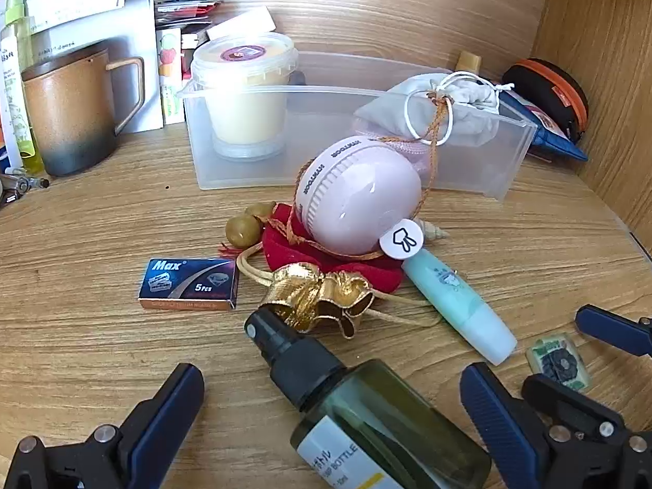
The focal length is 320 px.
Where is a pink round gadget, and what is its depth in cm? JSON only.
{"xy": [360, 187], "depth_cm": 13.4}
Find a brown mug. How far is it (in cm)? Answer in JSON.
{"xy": [88, 126], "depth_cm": 19.2}
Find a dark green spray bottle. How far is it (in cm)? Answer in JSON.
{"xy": [368, 434], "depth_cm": 7.6}
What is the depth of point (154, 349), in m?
0.12
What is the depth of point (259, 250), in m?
0.17
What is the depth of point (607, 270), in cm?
21.3
